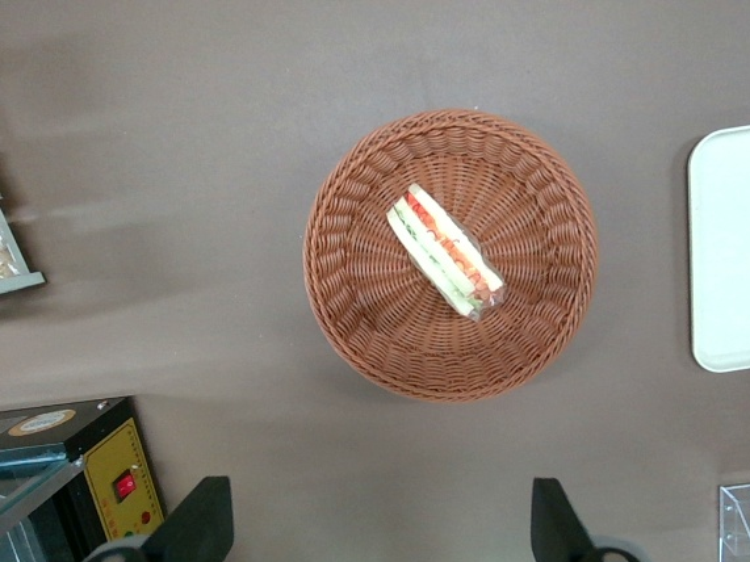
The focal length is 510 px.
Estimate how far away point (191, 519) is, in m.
0.122
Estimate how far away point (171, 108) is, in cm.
52.8
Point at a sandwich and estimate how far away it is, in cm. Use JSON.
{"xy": [445, 250], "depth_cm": 47.0}
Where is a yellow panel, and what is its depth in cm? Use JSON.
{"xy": [93, 473], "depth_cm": 53.0}
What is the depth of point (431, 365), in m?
0.573
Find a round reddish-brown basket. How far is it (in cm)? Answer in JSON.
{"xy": [367, 307], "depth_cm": 56.8}
